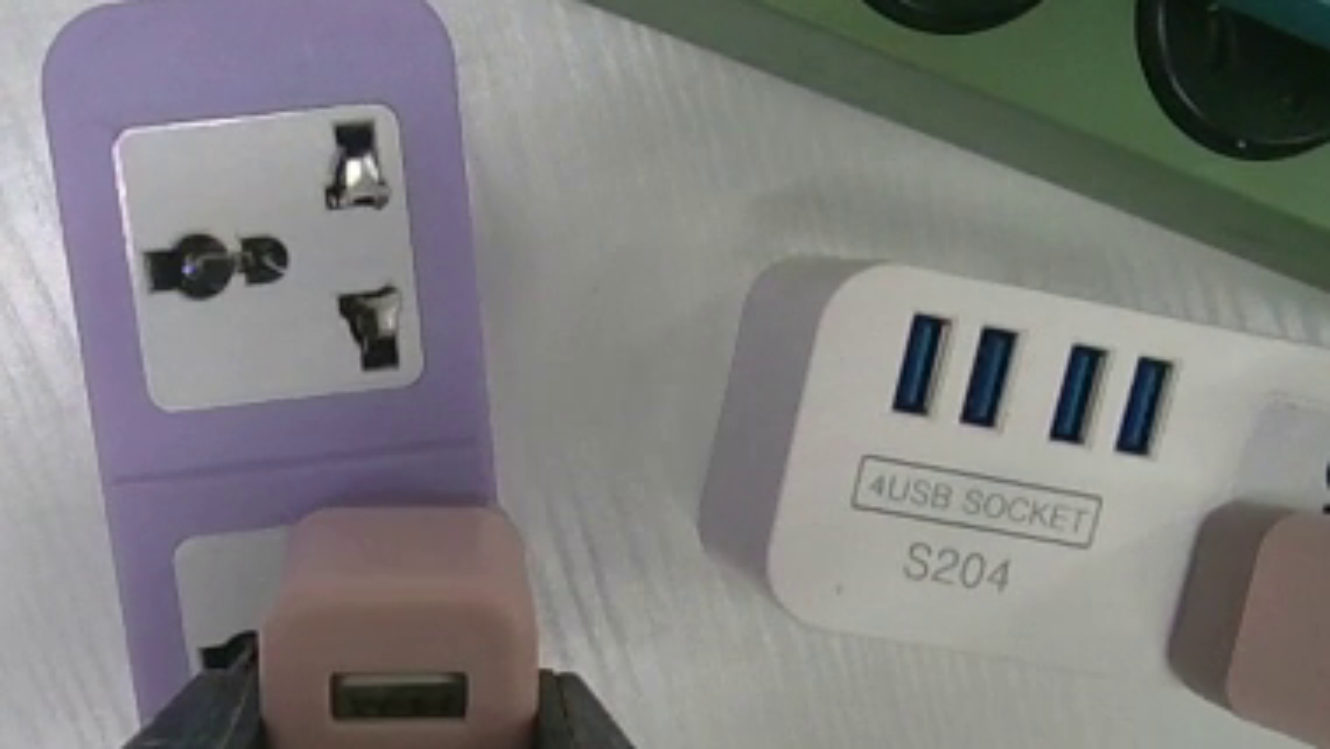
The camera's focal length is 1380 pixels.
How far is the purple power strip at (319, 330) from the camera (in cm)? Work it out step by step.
Physical size: about 4.8 cm
Opposite edges: (87, 367), (477, 306)
Size in the image = sqrt((477 - 87)^2 + (367 - 306)^2) = 395 px
Distance = focal length * physical size / size in the image = 1380 * 4.8 / 395 = 16.8 cm
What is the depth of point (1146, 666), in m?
0.183
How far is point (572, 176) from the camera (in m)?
0.194
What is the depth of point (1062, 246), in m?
0.201
